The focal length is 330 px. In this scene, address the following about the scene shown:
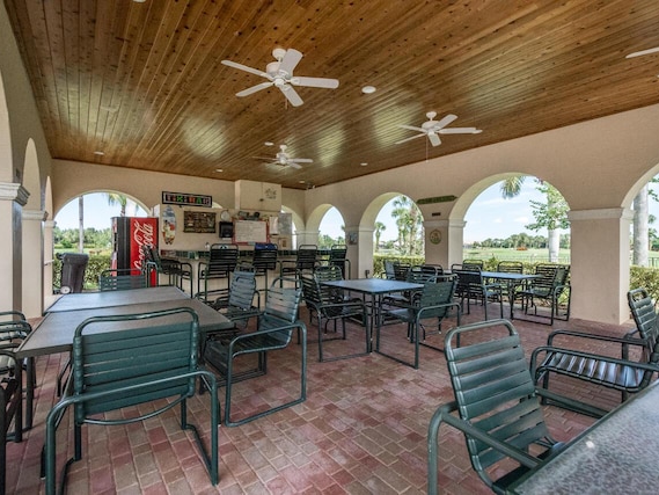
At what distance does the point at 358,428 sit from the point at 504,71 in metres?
4.04

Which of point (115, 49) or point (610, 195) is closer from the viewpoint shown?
point (115, 49)

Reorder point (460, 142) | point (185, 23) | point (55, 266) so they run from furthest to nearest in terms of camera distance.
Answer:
1. point (55, 266)
2. point (460, 142)
3. point (185, 23)

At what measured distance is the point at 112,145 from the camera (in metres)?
6.47

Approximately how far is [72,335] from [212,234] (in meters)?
6.57

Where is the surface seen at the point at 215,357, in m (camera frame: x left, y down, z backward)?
(0.95, 0.92, -2.71)

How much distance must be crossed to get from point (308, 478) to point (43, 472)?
143cm

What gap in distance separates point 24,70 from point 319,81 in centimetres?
332

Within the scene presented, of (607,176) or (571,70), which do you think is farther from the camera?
(607,176)

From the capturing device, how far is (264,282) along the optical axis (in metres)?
6.43

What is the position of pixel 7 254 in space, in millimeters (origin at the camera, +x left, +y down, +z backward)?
(2858, 62, -2784)

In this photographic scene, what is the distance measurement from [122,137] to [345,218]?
245 inches

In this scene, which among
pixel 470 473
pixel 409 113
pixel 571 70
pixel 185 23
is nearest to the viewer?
pixel 470 473

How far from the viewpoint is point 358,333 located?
4.69 meters

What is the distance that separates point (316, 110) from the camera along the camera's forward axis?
16.0 feet

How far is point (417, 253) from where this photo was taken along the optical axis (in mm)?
17643

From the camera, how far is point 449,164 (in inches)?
297

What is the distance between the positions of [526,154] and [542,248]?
9.46 metres

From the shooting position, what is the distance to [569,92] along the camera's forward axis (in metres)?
4.48

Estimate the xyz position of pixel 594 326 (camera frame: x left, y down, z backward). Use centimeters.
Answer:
(-408, 122, -531)

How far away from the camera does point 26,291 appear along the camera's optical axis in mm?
4897

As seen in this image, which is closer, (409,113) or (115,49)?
(115,49)

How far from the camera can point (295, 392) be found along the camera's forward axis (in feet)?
9.08
